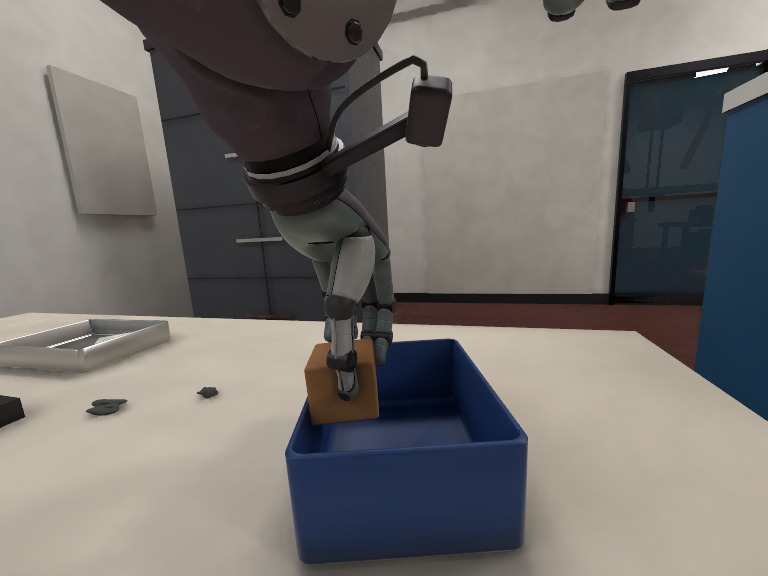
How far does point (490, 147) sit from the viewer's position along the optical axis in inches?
142.88

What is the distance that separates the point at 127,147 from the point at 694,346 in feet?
15.509

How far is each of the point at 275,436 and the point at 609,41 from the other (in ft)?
14.787

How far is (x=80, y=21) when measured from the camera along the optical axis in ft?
8.070

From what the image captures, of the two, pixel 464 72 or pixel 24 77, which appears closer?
pixel 24 77

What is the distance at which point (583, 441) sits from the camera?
32.7cm

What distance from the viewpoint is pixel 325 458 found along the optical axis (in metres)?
0.203

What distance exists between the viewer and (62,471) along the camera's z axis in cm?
32.5

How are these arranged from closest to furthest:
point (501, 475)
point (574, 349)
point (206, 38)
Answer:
point (206, 38) < point (501, 475) < point (574, 349)

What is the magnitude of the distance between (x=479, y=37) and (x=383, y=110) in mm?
1249

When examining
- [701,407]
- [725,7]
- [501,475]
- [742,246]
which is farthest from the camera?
[725,7]

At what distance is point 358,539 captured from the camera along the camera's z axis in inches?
8.44

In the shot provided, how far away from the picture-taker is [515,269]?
380.2 cm

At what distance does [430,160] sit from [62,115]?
3.237 meters

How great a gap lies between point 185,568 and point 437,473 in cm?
18.8

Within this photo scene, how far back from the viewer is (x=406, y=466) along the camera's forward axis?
205 millimetres

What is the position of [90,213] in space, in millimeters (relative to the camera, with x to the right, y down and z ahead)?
(-2232, -566, 2453)

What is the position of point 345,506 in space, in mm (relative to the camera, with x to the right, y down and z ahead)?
(-25, 142, 209)

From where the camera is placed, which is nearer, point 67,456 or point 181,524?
point 181,524

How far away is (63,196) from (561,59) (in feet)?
15.096

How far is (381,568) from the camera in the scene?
0.708 ft

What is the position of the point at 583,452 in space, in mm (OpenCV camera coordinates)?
(193, 159, 312)

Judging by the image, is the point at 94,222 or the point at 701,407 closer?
the point at 701,407
